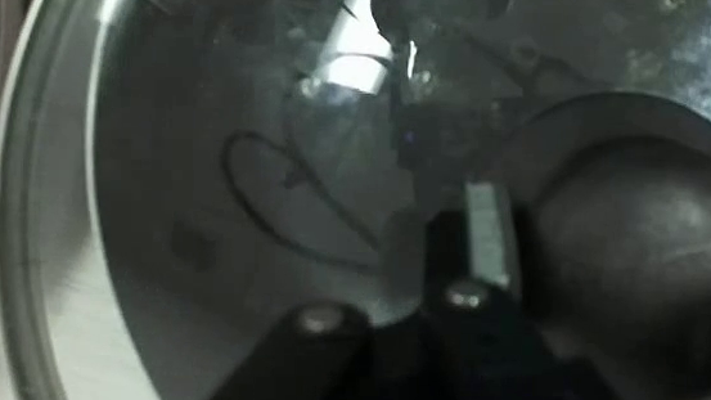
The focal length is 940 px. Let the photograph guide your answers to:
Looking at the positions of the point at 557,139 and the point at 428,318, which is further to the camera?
the point at 557,139

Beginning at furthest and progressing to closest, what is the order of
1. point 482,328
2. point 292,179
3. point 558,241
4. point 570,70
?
point 292,179
point 570,70
point 558,241
point 482,328

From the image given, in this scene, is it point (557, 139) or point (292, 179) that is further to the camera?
point (292, 179)

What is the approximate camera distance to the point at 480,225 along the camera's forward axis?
14.8cm

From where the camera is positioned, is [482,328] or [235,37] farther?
[235,37]

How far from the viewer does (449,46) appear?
0.727 ft

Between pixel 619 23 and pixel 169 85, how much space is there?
4.34 inches

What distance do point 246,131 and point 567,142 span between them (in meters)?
0.098

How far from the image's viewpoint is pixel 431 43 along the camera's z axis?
0.730ft

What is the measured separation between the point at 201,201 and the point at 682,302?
133 millimetres

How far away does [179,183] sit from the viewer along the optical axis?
24.4 centimetres

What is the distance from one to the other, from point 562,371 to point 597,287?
0.165 feet

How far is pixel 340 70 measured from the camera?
0.229m

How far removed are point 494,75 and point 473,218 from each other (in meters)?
0.077

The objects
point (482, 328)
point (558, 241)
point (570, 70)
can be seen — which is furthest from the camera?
point (570, 70)

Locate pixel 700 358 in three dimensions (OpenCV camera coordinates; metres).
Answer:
(0.056, 0.026, 0.149)

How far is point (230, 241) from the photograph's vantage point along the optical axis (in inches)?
9.63

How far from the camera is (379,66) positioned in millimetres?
226

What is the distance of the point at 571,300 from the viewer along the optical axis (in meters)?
0.151

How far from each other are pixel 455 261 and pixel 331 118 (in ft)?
0.322

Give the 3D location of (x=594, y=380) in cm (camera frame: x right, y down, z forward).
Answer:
(2.6, 1.9, 10.1)

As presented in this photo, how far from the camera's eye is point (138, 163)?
0.244 meters

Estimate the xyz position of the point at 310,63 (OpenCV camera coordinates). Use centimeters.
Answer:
(-1.1, -3.3, 23.0)
